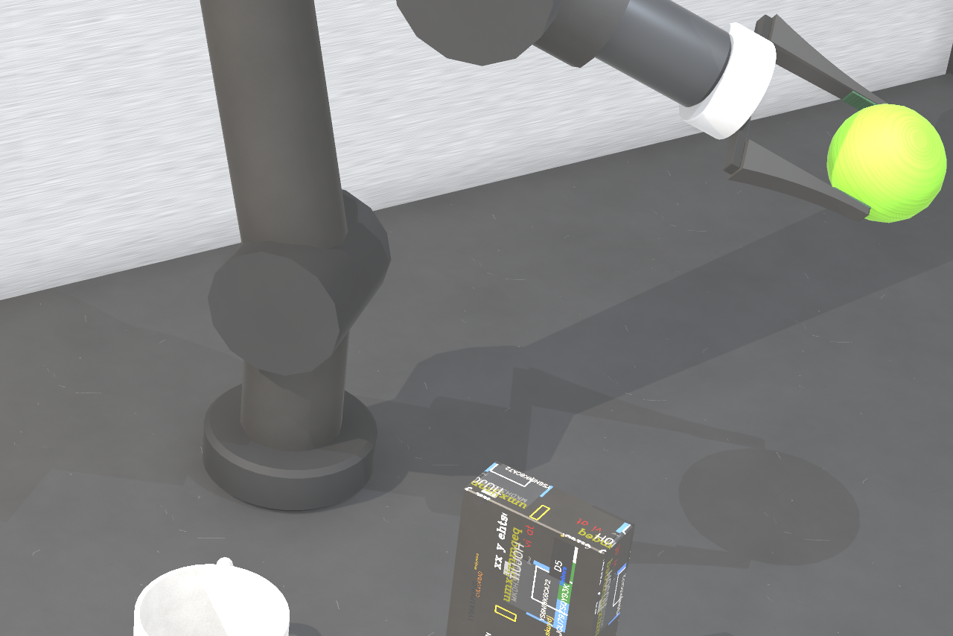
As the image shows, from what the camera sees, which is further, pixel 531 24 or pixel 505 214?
pixel 505 214

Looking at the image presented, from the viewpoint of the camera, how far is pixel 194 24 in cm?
173.3

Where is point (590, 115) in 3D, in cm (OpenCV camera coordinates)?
(10.0, -17.8, 202.0)

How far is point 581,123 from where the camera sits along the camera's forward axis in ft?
6.62

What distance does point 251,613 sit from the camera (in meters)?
1.39

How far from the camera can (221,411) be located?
63.02 inches

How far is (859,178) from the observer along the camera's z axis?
1.34 m

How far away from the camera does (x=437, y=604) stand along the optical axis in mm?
1503

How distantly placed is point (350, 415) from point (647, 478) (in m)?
0.22

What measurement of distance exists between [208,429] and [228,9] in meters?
0.32

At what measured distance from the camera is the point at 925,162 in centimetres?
133.5

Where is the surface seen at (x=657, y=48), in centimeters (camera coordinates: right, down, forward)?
(10.2, -15.2, 129.4)

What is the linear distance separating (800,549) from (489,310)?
349 mm

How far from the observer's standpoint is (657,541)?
1583 mm

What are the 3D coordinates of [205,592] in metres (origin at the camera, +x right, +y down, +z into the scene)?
(-0.163, 0.165, 1.385)

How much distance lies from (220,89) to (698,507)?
0.46m

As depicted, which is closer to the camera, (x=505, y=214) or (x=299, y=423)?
(x=299, y=423)

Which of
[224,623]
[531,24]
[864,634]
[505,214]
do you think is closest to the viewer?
[531,24]

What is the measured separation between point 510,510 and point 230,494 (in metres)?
0.32

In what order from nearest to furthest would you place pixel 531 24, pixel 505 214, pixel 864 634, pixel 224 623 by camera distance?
pixel 531 24 < pixel 224 623 < pixel 864 634 < pixel 505 214

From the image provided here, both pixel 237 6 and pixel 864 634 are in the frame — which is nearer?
pixel 237 6

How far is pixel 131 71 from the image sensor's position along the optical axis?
1.72 metres

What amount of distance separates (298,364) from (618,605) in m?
0.29
